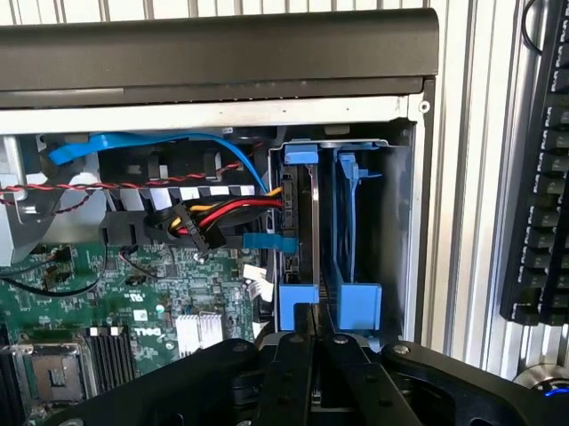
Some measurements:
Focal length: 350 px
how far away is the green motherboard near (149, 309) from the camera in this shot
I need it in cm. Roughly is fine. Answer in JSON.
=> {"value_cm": 35}
